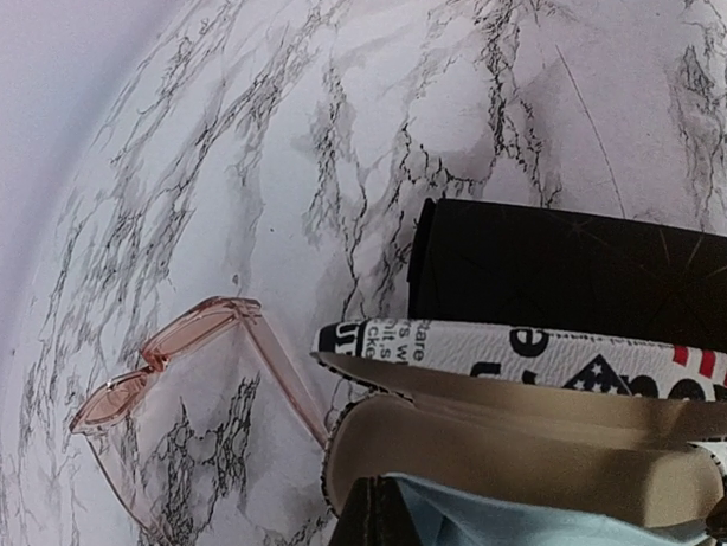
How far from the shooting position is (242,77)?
0.268m

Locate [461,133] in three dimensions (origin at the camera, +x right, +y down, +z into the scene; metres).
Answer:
(0.049, -0.070, 0.189)

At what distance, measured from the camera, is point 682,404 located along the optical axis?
0.228 ft

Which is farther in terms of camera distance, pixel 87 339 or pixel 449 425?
pixel 87 339

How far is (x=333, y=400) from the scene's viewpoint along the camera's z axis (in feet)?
0.573

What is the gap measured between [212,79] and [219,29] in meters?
0.077

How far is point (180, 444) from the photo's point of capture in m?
0.199

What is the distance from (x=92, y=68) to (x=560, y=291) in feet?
1.601

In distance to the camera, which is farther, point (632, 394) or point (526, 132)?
point (526, 132)

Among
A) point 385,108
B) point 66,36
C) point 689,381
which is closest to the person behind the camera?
point 689,381

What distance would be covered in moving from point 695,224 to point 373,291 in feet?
0.504

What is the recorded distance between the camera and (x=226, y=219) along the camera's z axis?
0.229 metres

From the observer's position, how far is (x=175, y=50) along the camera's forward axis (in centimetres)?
33.1

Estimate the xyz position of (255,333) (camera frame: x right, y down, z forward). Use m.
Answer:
(-0.056, 0.031, 0.199)

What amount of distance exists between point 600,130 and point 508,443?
0.155 metres

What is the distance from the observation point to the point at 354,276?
188 mm

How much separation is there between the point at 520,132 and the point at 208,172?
0.193m

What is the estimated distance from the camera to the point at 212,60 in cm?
29.4

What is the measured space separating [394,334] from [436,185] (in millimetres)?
107

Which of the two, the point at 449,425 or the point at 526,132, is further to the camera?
the point at 526,132

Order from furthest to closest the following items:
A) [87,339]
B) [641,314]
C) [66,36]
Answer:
[66,36]
[87,339]
[641,314]

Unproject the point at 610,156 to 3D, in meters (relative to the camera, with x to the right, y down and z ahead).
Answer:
(0.115, -0.055, 0.157)

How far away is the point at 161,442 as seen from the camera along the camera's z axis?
0.205 meters
